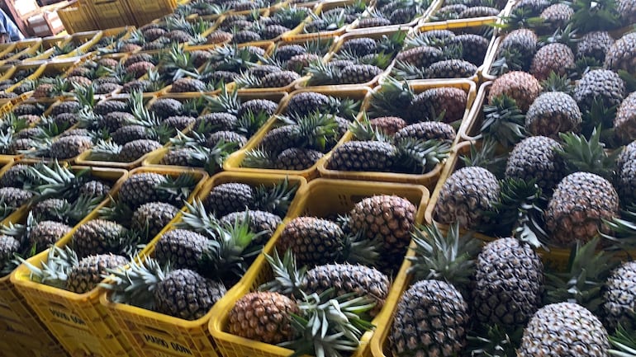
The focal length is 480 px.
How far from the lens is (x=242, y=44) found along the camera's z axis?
147 inches

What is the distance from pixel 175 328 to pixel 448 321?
866 mm

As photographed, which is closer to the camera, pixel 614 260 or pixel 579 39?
pixel 614 260

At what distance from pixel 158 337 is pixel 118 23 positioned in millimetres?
4760

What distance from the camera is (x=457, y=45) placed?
2812mm

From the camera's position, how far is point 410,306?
1325 mm

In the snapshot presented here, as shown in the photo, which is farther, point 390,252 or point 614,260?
point 390,252

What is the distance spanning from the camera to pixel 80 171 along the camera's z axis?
8.63 ft

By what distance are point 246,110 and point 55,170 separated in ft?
3.63

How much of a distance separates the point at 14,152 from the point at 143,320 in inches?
87.0

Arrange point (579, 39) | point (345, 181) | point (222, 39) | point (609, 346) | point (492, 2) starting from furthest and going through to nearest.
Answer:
1. point (222, 39)
2. point (492, 2)
3. point (579, 39)
4. point (345, 181)
5. point (609, 346)

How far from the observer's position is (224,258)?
177 cm

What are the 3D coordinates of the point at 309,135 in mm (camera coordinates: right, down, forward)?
(-43, -211, 2344)

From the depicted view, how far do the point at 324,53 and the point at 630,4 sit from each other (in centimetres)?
183

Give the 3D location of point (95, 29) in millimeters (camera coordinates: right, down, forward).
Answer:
(-2610, -1753, 5582)

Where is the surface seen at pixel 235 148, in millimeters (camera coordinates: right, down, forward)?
(-440, -159, 2547)

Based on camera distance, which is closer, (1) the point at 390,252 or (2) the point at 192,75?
(1) the point at 390,252

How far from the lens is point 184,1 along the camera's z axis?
5.48 metres

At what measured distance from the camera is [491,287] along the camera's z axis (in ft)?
4.36

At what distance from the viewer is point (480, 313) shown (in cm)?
134

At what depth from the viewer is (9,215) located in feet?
8.25

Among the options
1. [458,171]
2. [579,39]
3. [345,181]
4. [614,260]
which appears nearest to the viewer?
[614,260]

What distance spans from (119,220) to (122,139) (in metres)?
0.81
